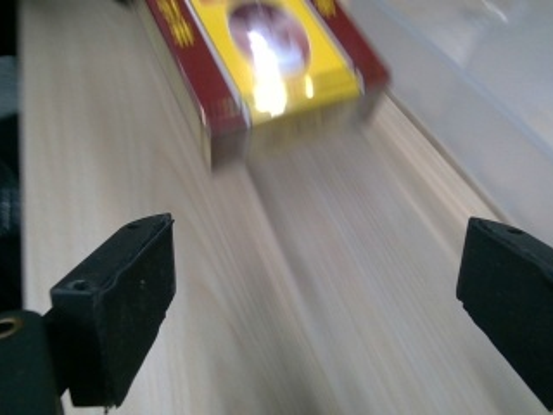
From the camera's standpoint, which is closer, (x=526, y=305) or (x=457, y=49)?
(x=526, y=305)

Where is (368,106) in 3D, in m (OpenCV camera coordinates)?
(0.029, -0.032, 0.117)

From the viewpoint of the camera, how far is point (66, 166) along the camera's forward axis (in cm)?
20.0

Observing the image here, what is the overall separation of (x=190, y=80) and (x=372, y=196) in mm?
112

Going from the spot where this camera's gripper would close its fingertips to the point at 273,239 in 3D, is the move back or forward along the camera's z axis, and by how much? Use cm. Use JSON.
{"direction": "forward", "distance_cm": 6.2}

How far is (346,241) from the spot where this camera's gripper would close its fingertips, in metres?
0.066

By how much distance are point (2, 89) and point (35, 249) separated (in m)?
1.189

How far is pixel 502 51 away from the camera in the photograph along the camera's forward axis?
250mm

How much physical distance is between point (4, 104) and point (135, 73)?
1.080 meters

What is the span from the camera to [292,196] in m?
0.188

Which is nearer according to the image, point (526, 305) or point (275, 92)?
point (526, 305)

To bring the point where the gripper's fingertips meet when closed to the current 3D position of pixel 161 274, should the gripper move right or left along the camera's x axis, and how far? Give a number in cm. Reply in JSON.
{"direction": "left", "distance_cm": 3.6}

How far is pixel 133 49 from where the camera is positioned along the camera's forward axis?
25.8 centimetres

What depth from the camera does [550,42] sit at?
0.248 m

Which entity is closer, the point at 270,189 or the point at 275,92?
the point at 275,92

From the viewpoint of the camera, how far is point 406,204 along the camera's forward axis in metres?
0.184

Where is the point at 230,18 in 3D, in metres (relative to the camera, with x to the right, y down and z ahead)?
(-0.014, -0.057, 0.114)

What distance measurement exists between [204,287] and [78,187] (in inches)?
3.49

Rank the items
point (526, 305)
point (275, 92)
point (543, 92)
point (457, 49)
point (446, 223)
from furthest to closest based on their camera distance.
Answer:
point (457, 49)
point (543, 92)
point (446, 223)
point (275, 92)
point (526, 305)

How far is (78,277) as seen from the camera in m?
0.067

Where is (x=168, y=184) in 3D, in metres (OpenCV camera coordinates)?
(-0.055, -0.012, 0.193)

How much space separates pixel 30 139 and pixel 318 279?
17.8 centimetres

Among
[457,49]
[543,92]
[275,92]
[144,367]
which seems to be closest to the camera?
[275,92]

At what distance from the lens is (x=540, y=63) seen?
9.54 inches

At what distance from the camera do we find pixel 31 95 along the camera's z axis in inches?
9.12

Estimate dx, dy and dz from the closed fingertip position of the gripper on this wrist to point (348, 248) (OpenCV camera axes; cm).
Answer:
(2.3, 1.2, 5.9)

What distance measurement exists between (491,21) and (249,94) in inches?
10.03
